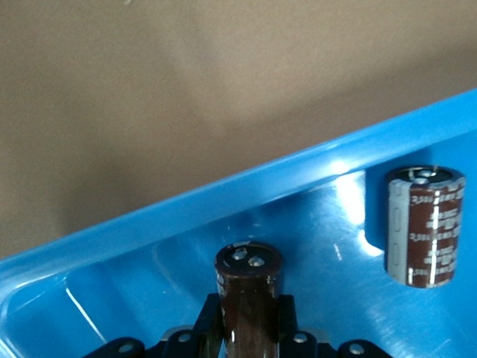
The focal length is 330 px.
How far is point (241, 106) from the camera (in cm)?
13.6
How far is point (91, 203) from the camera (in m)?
0.149
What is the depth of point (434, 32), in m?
0.128
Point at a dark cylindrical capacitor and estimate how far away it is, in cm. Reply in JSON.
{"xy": [424, 192], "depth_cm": 12.3}
